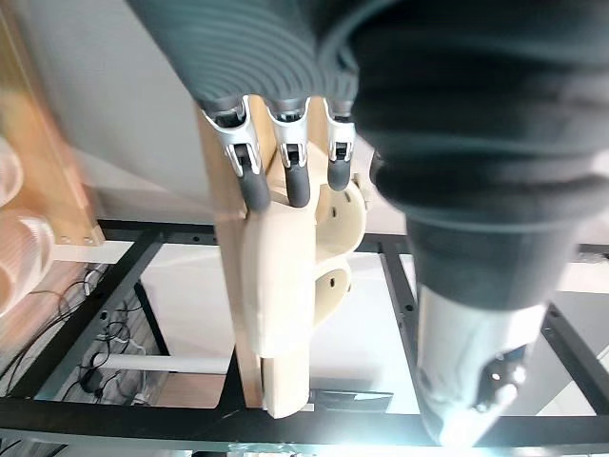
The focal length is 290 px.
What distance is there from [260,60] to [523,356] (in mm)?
95

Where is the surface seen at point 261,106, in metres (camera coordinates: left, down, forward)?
(0.027, -0.069, 0.153)

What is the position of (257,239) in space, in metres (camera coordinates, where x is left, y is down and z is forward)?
(0.025, 0.001, 0.131)

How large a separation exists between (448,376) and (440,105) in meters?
0.068

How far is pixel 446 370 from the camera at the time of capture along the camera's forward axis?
7.7 cm

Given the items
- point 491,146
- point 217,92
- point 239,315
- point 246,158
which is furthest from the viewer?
point 239,315

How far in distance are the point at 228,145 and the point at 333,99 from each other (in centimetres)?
4.3

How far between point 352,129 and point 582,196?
2.97 inches

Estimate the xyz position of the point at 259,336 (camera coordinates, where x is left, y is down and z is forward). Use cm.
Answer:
(2.8, 5.3, 15.3)

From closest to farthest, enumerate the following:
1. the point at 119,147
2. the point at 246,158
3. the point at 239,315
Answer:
the point at 246,158 < the point at 239,315 < the point at 119,147

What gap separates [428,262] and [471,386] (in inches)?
1.53

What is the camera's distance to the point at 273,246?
0.438 feet

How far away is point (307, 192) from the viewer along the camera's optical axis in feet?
0.454

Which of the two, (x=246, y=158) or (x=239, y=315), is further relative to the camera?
(x=239, y=315)

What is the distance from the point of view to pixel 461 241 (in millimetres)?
56

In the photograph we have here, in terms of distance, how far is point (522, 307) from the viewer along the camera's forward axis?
0.060 metres

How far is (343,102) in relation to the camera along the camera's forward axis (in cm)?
8.3

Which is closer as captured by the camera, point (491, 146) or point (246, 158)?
point (491, 146)

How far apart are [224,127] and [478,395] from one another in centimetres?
10.8

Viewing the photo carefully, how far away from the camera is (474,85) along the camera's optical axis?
0.142 feet

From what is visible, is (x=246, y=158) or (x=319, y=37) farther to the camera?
(x=246, y=158)

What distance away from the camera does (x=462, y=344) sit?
0.072m

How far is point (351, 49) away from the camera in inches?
2.28
